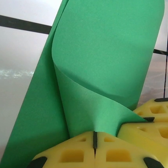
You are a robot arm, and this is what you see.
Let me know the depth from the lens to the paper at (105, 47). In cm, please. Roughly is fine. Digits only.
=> 10
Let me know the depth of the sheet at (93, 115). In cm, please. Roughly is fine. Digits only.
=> 9
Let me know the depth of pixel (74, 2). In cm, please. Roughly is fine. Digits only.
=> 8
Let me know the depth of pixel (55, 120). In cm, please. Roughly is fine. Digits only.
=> 8
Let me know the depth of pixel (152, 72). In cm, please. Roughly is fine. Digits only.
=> 15
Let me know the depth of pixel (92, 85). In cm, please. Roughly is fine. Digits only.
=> 9
